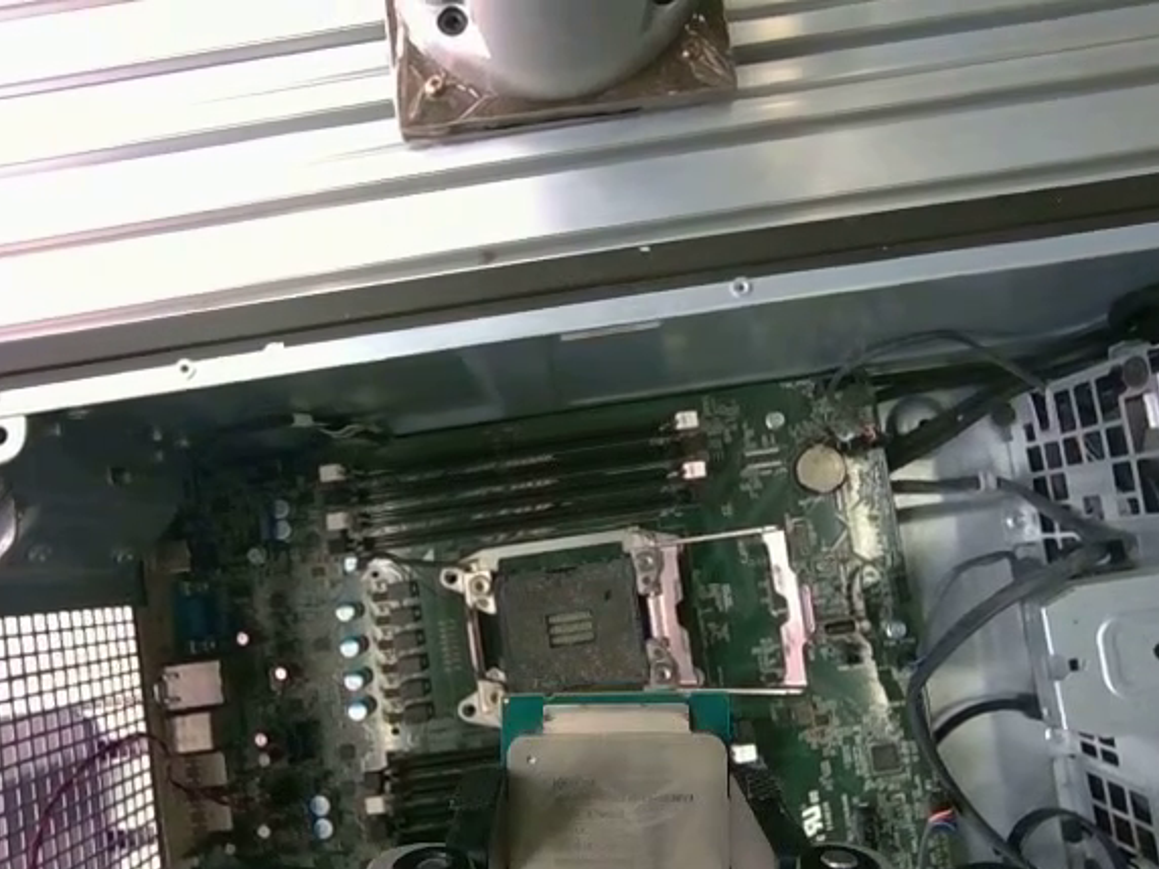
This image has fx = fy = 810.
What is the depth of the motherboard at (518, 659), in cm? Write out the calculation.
Actual span ≈ 30.2 cm
Edges: (167, 692), (915, 623)
Span in pixels = √((915 - 167)² + (692 - 623)²) = 751 px
Depth = focal length · actual span / span in pixels = 810 · 30.2 / 751 = 32.6 cm
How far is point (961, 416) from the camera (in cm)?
34.9
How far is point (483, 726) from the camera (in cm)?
33.5
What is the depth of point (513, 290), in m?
0.196
